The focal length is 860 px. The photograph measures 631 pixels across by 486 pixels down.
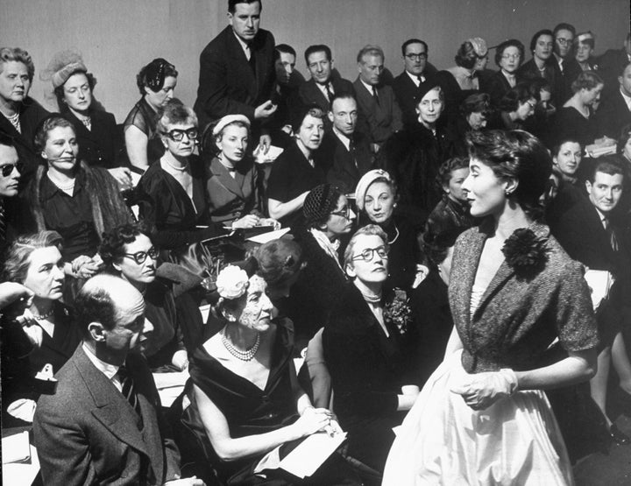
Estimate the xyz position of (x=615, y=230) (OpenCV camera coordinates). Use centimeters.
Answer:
(133, -5, 382)

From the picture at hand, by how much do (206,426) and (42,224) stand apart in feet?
3.16

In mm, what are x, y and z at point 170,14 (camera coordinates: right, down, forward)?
(-571, -901, 3387)

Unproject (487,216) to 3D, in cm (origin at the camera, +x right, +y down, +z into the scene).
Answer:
(58, -9, 289)

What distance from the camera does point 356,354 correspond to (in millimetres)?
3459

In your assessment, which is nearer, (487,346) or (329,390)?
(487,346)

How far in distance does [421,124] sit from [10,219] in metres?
1.86

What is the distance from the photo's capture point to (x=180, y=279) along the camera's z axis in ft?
11.4

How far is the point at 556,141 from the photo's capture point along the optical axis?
3980 mm

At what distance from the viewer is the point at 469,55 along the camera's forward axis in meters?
3.96

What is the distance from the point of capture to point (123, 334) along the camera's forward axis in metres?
2.99

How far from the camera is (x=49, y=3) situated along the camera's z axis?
10.4 ft

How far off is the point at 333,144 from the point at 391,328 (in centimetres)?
102

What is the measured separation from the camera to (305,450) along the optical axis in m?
3.20

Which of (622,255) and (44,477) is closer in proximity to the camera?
(44,477)

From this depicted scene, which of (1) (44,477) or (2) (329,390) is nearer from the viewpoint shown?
(1) (44,477)

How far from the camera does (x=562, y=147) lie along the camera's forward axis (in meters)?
3.93

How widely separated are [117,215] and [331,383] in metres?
1.08

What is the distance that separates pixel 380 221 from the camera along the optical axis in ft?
12.5

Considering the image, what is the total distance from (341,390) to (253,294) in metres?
0.61

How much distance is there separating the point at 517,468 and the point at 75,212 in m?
1.85
